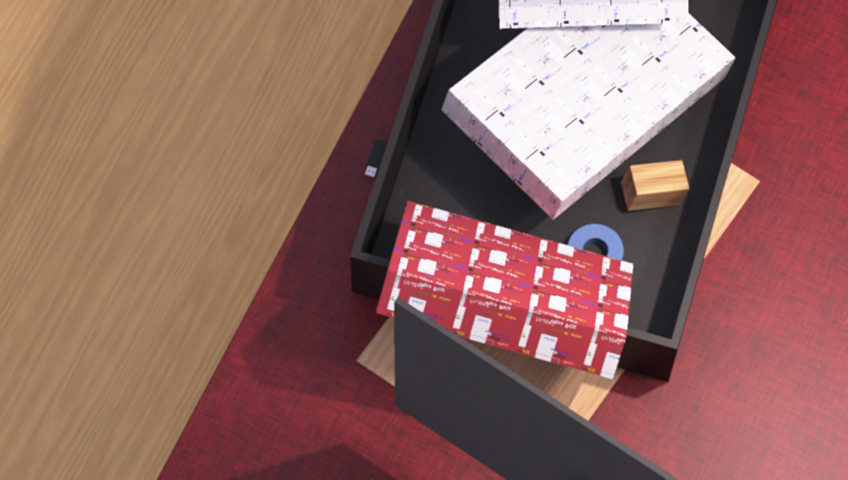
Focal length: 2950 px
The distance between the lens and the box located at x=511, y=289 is 11.2 ft.
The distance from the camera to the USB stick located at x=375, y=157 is 12.0 ft.
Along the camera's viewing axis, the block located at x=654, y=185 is 11.8 ft out.
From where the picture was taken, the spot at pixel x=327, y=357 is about 11.7 ft away.
